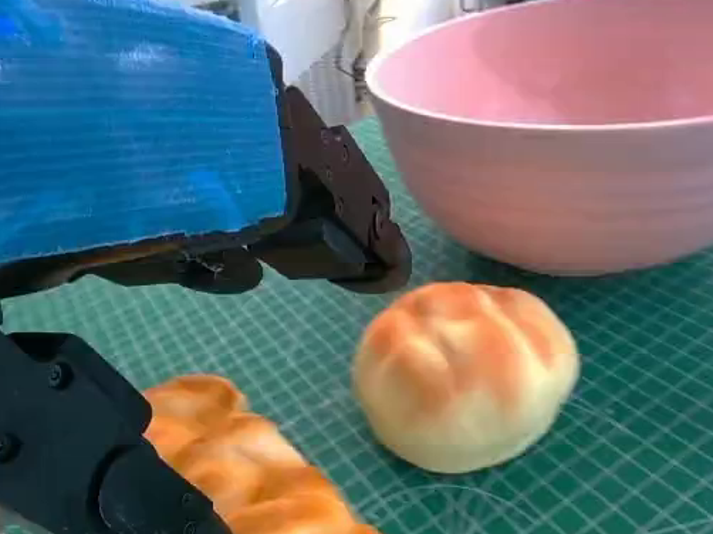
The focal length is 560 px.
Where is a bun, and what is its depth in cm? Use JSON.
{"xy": [465, 375], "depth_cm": 18.0}
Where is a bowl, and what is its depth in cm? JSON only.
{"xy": [570, 138], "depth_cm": 18.2}
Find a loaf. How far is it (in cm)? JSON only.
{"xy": [266, 529], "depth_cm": 14.4}
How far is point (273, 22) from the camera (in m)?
1.601
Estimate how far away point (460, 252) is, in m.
0.308
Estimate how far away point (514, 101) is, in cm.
33.0
